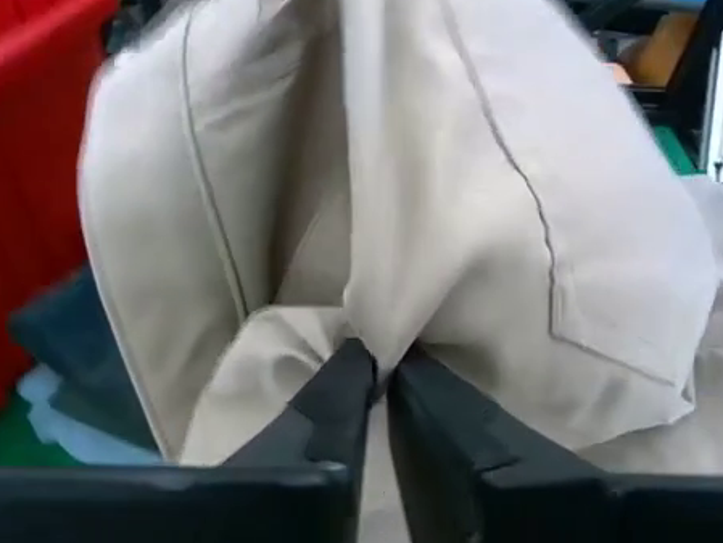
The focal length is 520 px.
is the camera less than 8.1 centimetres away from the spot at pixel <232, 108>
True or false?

false

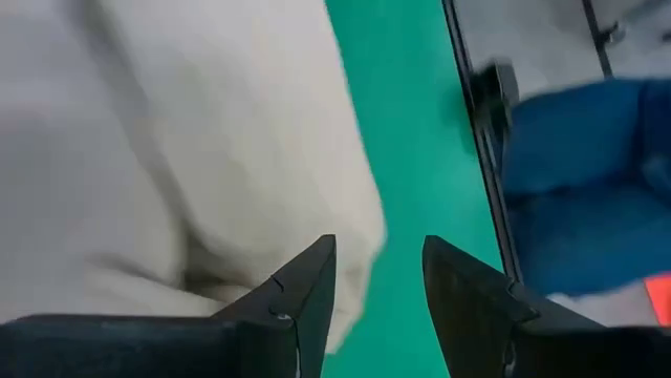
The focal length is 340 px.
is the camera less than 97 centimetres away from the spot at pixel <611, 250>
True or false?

true

